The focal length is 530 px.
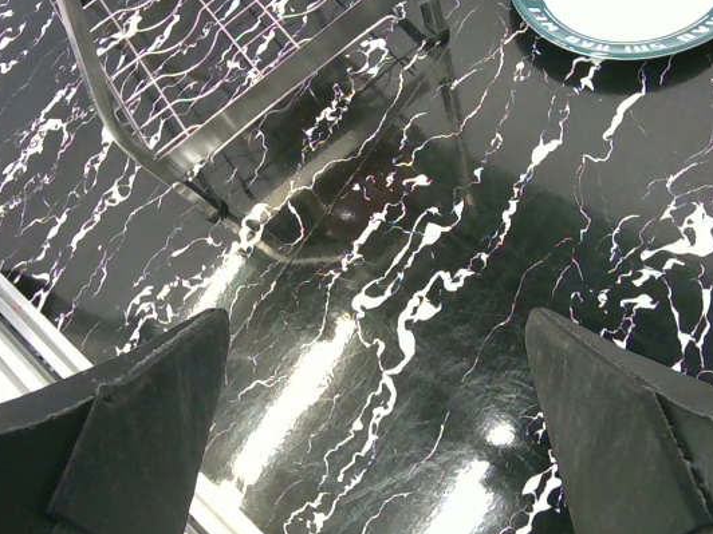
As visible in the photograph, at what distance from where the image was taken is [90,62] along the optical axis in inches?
12.17

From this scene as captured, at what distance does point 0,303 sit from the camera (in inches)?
20.79

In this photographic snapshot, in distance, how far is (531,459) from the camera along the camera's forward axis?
0.34 meters

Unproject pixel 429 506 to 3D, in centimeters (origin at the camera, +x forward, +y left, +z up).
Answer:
(35.6, -5.0, -16.2)

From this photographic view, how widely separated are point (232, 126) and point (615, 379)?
0.40 m

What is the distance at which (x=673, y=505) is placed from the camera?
0.07m

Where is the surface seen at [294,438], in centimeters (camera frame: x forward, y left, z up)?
(39.9, 4.6, -12.8)

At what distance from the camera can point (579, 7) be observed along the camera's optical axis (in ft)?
1.39

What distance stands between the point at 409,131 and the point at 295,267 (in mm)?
151

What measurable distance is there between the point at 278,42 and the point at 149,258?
0.25 m

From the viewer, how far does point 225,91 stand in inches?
20.64

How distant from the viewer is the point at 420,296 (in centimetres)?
40.1

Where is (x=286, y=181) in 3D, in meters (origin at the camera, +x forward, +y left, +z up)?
(0.470, 0.062, 0.077)

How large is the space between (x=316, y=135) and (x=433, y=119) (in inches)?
4.19

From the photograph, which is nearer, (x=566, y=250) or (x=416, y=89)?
(x=566, y=250)

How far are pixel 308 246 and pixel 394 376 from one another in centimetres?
13.1

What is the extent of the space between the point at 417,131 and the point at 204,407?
1.179 feet

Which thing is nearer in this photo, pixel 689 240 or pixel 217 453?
pixel 689 240

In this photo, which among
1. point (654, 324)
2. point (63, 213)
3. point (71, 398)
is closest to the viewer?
point (71, 398)

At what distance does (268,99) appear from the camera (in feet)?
1.43

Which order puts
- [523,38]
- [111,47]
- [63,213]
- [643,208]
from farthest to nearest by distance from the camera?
[111,47], [63,213], [523,38], [643,208]

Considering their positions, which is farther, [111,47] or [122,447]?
[111,47]

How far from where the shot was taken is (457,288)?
15.52 inches
